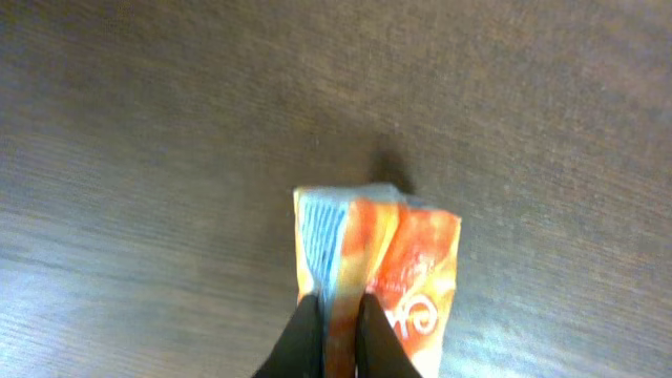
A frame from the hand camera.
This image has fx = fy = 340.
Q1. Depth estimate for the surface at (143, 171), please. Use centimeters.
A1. 11.8 centimeters.

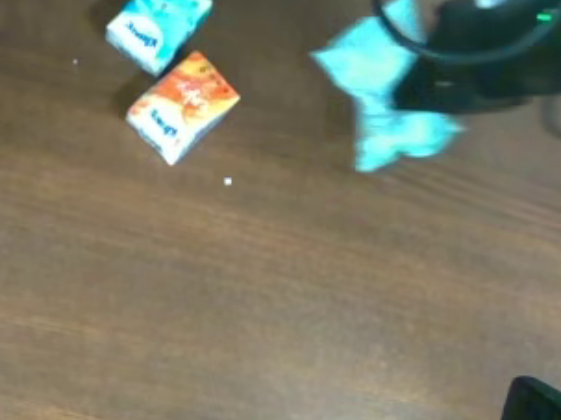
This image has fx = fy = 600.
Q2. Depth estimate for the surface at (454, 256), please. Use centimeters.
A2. 52.1 centimeters.

